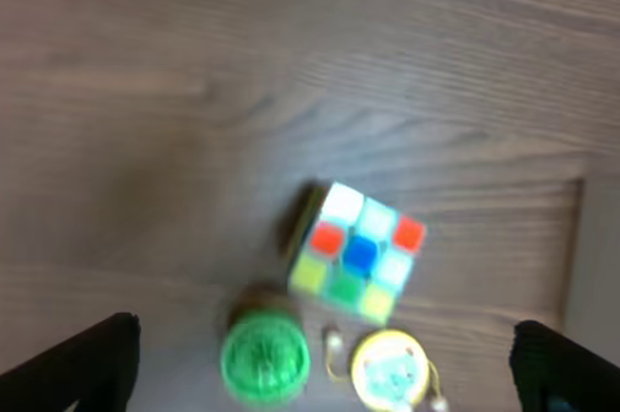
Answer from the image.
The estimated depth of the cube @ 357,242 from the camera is 0.201m.
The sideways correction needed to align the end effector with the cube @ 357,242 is 0.015m right.
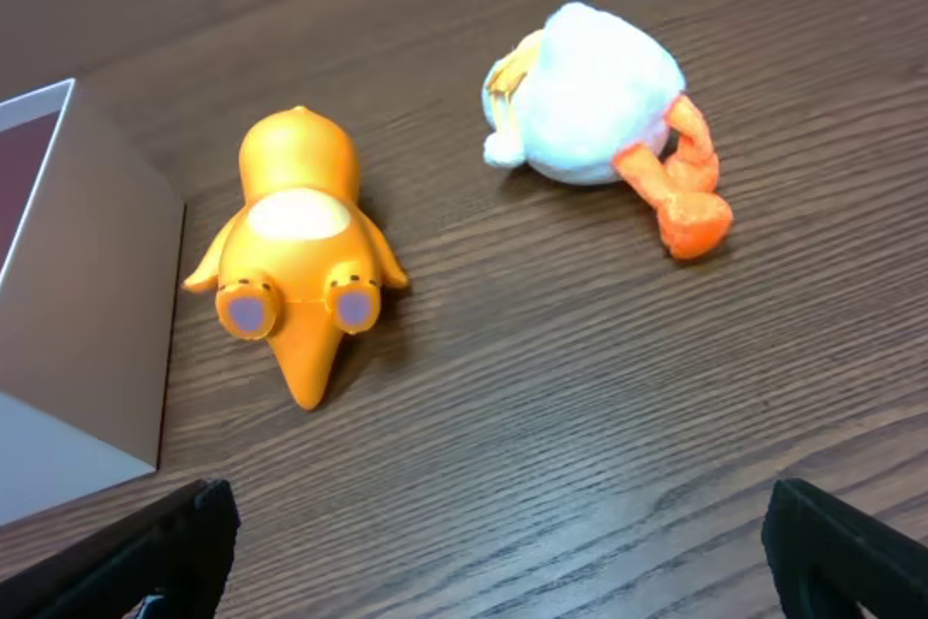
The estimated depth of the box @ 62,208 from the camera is 0.249m.
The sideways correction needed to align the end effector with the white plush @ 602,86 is 0.047m right.
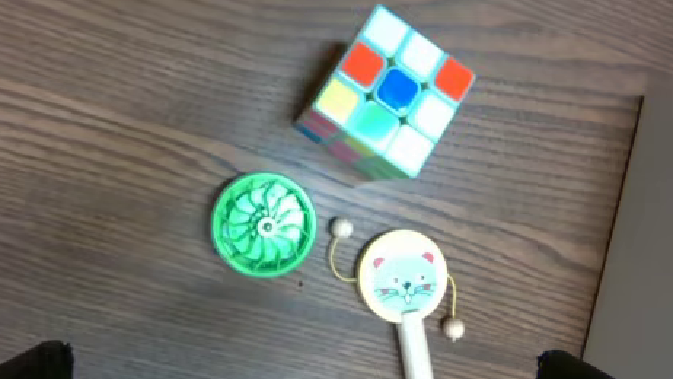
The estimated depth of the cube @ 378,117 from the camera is 0.205m.
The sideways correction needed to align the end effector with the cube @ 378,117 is 0.031m right.
